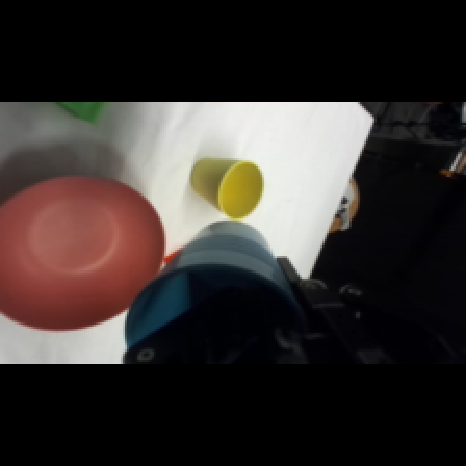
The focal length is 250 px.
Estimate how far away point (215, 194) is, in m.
0.32
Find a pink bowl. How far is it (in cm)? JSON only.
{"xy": [75, 250], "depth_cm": 30.3}
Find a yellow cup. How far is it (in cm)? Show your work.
Pixel: (236, 188)
Opposite edges: (202, 160), (256, 203)
Size in pixels = √((256 - 202)² + (203 - 160)²) = 69 px
Physical size ≈ 9.8 cm
Depth = focal length · physical size / size in pixels = 250 · 9.8 / 69 = 35.5 cm
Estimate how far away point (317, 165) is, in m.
0.56
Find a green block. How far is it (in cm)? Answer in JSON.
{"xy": [90, 113], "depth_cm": 22.4}
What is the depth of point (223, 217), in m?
0.44
